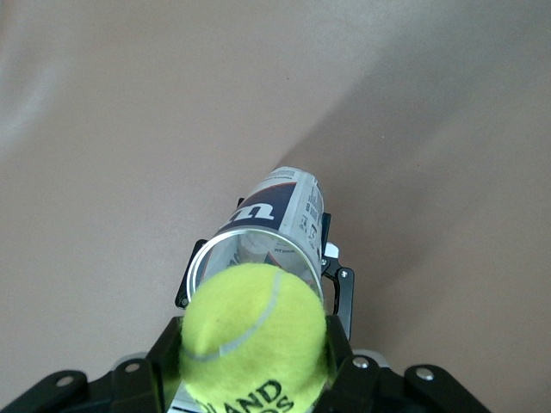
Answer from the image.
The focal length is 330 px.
between the ball @ (254,340) and pixel (48,35) which is further from camera
1. the ball @ (254,340)
2. pixel (48,35)
=> 2. pixel (48,35)
Tell me the distance between pixel (303,231) and pixel (48,35).
1. 56.9 centimeters
2. 87.7 centimeters
3. 36.9 centimeters
=> 3. 36.9 centimeters
Give me the depth of pixel (501,344).
1. 19.6 centimeters
2. 40.1 centimeters
3. 82.3 centimeters
4. 168.6 centimeters
=> 2. 40.1 centimeters
Say which is more distant from the camera: pixel (36,19) or pixel (40,233).
1. pixel (36,19)
2. pixel (40,233)
=> 2. pixel (40,233)
Please give distance of the ball @ (254,340) from pixel (426,242).
1. 54.8 centimeters
2. 31.2 centimeters
=> 2. 31.2 centimeters
How far does pixel (201,57) lie from the point of view of this shot?
1. 54.1 centimeters
2. 34.7 centimeters
=> 2. 34.7 centimeters
What's the distance to pixel (303,231) from the camera position?
1. 41.6 centimeters
2. 60.5 centimeters
3. 19.6 centimeters
4. 28.5 centimeters
=> 3. 19.6 centimeters
